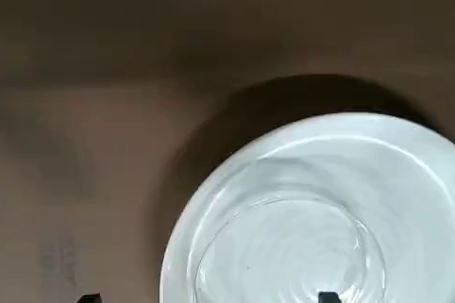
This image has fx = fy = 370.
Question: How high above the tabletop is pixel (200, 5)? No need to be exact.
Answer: 0 millimetres

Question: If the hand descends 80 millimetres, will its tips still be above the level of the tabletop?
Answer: Nope

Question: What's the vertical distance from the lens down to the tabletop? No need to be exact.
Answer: 186 millimetres

